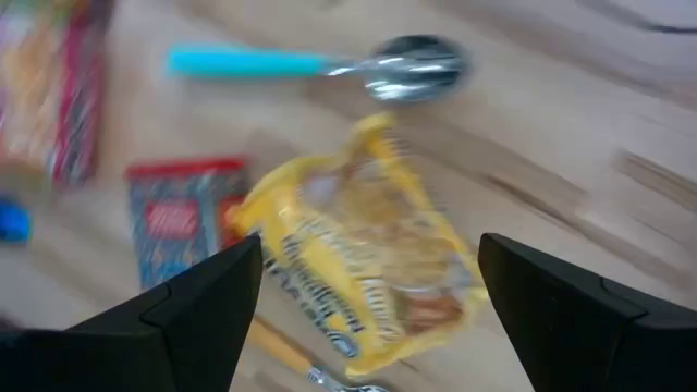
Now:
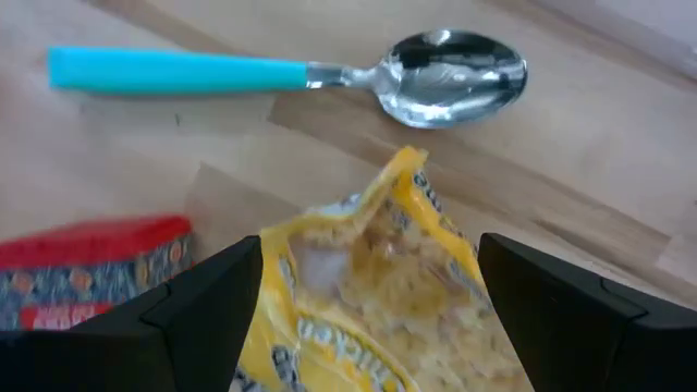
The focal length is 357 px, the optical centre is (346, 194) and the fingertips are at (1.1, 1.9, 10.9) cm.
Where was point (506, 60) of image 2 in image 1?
[451, 56]
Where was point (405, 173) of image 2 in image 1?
[373, 130]
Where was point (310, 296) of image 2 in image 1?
[310, 207]
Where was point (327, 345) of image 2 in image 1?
[317, 237]
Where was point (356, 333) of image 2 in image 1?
[337, 231]
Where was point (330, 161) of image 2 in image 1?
[337, 125]
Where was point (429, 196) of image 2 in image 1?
[390, 145]
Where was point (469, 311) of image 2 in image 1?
[409, 222]
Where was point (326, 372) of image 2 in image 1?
[315, 254]
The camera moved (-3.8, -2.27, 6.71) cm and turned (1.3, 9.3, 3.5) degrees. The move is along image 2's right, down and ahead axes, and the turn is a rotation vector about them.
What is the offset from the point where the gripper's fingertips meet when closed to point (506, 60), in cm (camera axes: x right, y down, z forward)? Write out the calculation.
Match in image 1: (451, 56)
Lens distortion: small
With the camera's turn undone = (451, 56) rotated by (-1.3, -9.3, -3.5) degrees = (382, 65)
Parallax in x = 382 - 506 = -124 px
Pixels from centre = 382 - 346 = 36 px
Depth = (focal length * move right - pixels from centre * move ahead) / parallax = (357 * (-3.8) - 36 * 6.71) / (-124) = (-1356.6 - 241.56) / (-124) = -1598.16 / (-124) = 12.9 cm
Right of the camera = (x - centre x) * depth / focal length = (506 - 346) * 12.9 / 357 = 5.8 cm
Down from the camera = (y - centre y) * depth / focal length = (60 - 194) * 12.9 / 357 = -4.8 cm
Offset = (right, down, depth) - fingertips = (5.8, -4.8, 12.9) - (1.1, 1.9, 10.9) = (4.7, -6.7, 2.0) cm
Would closing now pinch that exact spot? no
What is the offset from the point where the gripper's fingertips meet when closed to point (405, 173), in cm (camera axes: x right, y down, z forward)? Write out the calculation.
Match in image 1: (373, 130)
Lens distortion: small
With the camera's turn undone = (373, 130) rotated by (-1.3, -9.3, -3.5) degrees = (311, 138)
Parallax in x = 311 - 405 = -94 px
Pixels from centre = 311 - 346 = -35 px
Depth = (focal length * move right - pixels from centre * move ahead) / parallax = (357 * (-3.8) - (-35) * 6.71) / (-94) = (-1356.6 - (-234.85)) / (-94) = -1121.75 / (-94) = 11.9 cm
Right of the camera = (x - centre x) * depth / focal length = (405 - 346) * 11.9 / 357 = 2.0 cm
Down from the camera = (y - centre y) * depth / focal length = (173 - 194) * 11.9 / 357 = -0.7 cm
Offset = (right, down, depth) - fingertips = (2.0, -0.7, 11.9) - (1.1, 1.9, 10.9) = (0.9, -2.6, 1.0) cm
Would closing now pinch that exact spot? no
